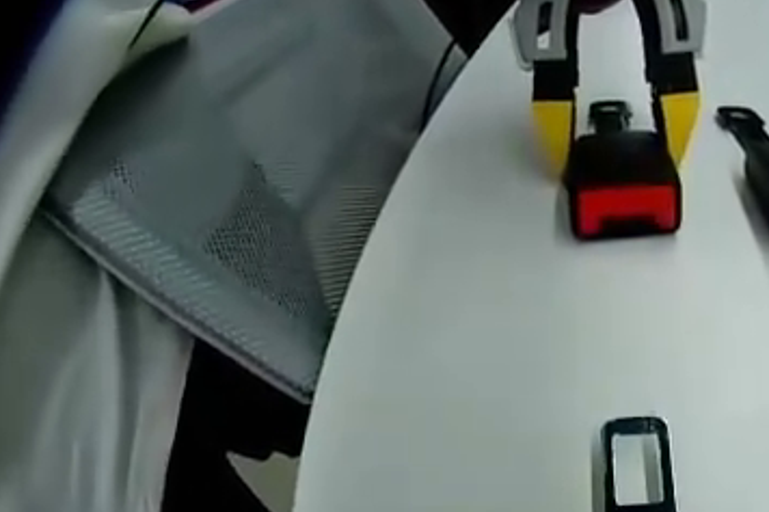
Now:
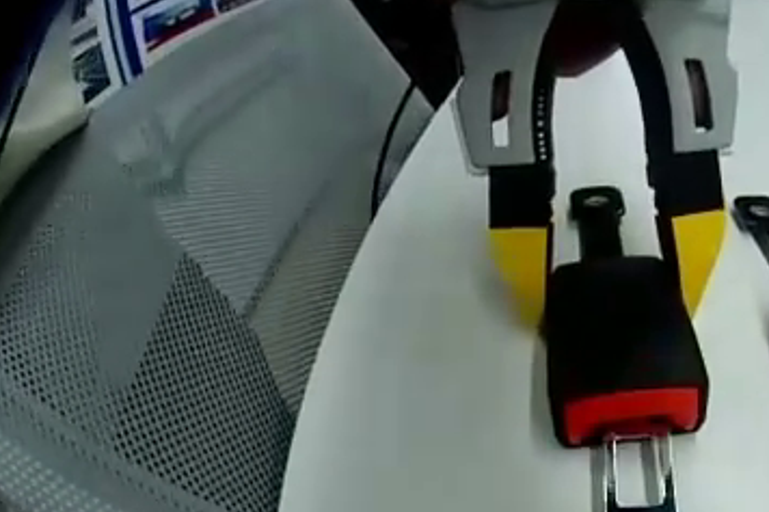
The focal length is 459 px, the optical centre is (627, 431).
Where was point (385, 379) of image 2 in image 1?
[440, 217]
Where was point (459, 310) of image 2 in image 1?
[499, 175]
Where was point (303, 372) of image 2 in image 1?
[365, 229]
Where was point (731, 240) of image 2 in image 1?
[713, 134]
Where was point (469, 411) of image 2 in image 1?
[506, 229]
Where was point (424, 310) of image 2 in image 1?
[471, 177]
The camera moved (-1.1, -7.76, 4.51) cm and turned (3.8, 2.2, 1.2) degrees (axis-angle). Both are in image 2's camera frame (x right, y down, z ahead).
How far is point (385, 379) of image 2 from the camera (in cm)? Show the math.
In image 1: (440, 217)
Lens distortion: too large to triangulate
Depth ≈ 17.1 cm
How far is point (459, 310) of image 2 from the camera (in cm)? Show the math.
In image 1: (499, 175)
Lens distortion: too large to triangulate
Depth ≈ 19.1 cm
